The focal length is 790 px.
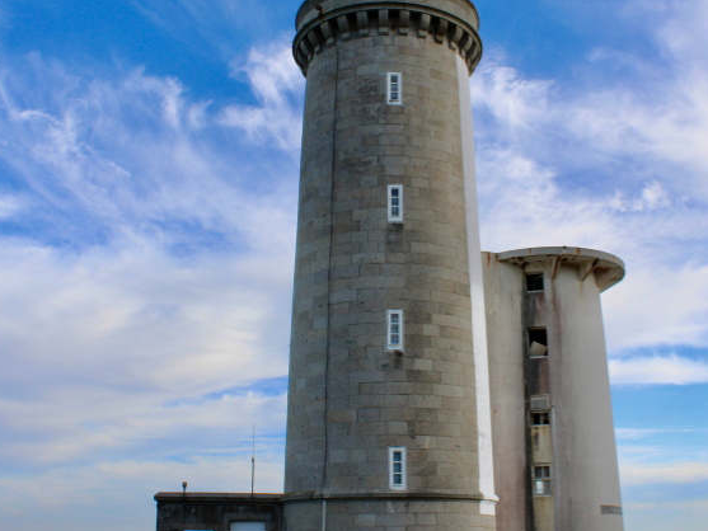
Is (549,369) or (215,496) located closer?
(215,496)

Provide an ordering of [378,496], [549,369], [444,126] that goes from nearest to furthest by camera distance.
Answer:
[378,496]
[444,126]
[549,369]

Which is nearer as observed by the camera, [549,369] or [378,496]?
[378,496]

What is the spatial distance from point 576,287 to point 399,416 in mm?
10231

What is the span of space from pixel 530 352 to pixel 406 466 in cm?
849

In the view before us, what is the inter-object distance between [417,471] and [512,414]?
277 inches

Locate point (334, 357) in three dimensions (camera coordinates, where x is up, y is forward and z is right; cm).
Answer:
(-204, 1764, -42)

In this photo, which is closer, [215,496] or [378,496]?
[378,496]

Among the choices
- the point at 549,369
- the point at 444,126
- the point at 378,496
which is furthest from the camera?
the point at 549,369

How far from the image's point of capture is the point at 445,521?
1676 cm

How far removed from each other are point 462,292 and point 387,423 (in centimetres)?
361

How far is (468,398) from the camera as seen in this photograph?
17.7 metres

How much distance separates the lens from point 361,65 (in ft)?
64.6

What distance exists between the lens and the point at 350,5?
64.8 ft

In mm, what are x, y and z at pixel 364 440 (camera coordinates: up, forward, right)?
(-3709, 16941, 221)

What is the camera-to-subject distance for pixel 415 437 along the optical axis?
16952 mm

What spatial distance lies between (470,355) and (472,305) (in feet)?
3.99

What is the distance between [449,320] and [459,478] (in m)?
3.43

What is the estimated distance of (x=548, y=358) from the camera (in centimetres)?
2372

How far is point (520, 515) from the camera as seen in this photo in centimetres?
2224

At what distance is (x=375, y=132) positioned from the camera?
62.6ft

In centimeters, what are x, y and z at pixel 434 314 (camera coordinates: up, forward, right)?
(-110, 1785, 181)

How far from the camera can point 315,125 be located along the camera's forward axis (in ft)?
65.7
